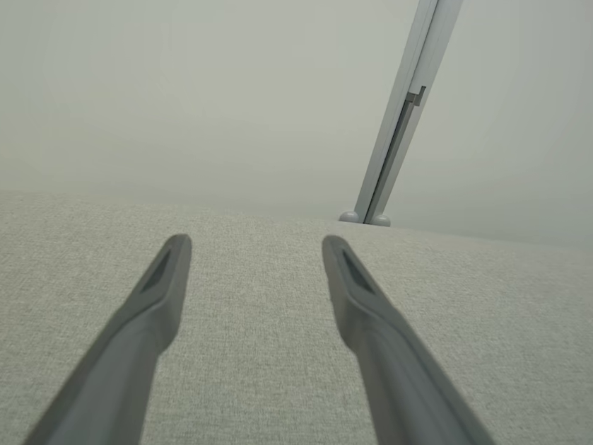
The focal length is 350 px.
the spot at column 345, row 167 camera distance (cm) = 69.6
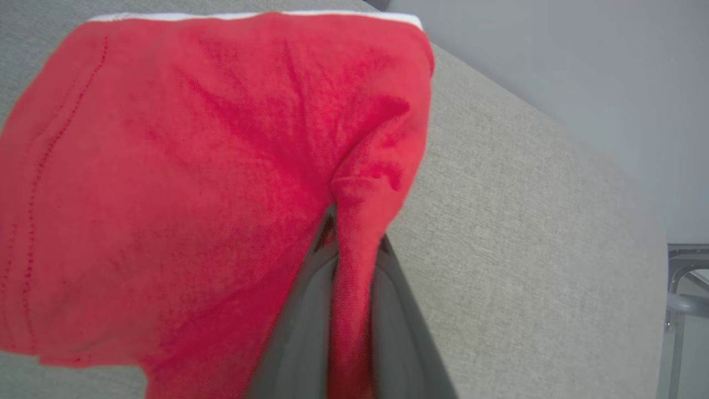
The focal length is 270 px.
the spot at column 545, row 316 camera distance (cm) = 19.6
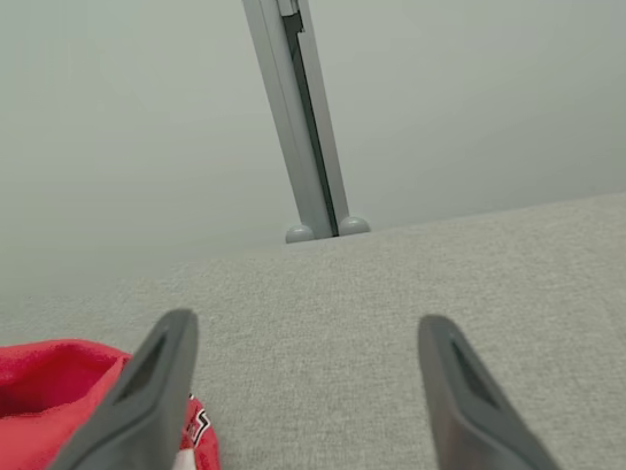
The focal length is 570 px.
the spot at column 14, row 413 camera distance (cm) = 24.0
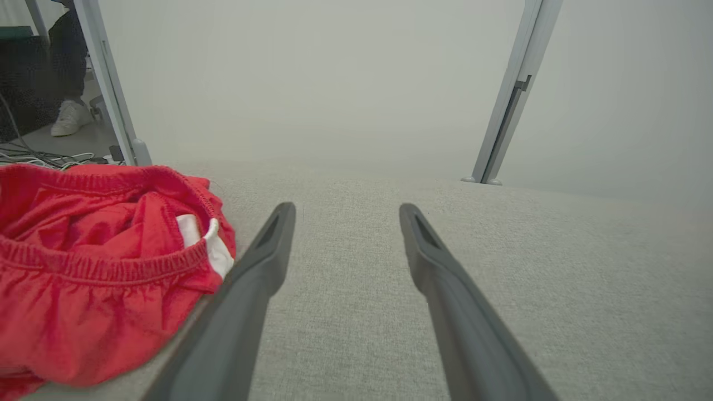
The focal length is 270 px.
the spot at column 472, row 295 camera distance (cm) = 6.7
